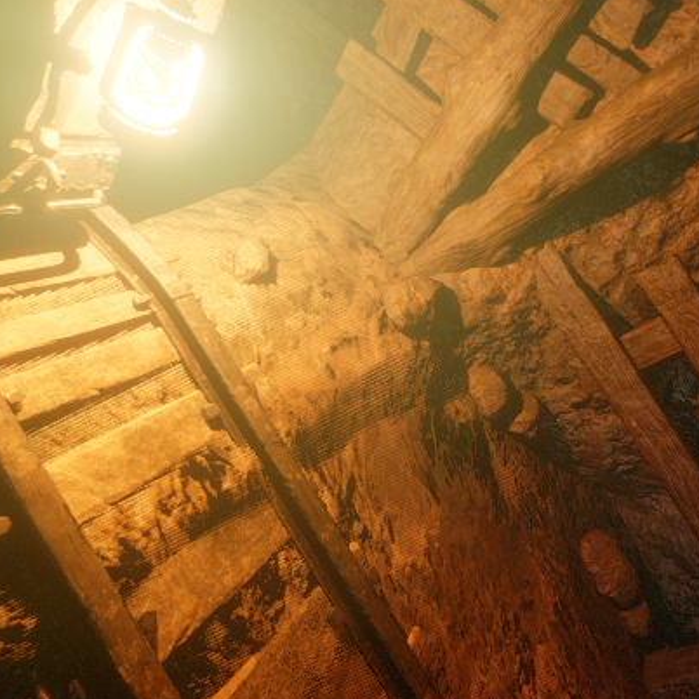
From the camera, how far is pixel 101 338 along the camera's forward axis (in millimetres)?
2041

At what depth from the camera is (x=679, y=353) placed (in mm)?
3016

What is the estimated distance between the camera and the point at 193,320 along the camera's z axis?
2154mm

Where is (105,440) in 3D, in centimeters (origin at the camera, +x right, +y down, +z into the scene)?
(-72, 26, 186)

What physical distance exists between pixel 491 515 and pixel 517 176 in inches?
73.1

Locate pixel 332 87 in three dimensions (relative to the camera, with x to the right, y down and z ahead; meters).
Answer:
(-0.11, -1.90, 3.90)

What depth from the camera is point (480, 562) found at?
9.37 ft

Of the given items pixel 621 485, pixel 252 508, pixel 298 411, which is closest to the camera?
pixel 252 508

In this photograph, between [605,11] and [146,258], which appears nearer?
[146,258]

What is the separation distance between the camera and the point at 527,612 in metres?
2.89

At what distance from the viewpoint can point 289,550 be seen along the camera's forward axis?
83.4 inches

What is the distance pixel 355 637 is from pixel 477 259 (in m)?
1.99

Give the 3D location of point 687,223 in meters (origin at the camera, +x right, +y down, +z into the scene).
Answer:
(1.94, -0.72, 2.88)

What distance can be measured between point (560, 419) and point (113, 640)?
122 inches

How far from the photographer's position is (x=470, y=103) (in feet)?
9.23

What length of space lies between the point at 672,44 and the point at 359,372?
2.36 m

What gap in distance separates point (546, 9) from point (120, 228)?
7.25ft

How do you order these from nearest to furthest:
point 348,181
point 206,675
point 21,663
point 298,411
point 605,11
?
point 21,663, point 206,675, point 298,411, point 605,11, point 348,181

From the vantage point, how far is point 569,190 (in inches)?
106

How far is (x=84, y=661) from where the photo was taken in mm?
1577

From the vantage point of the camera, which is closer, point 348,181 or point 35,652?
point 35,652

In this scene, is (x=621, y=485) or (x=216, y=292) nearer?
(x=216, y=292)

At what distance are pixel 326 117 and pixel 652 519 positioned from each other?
152 inches
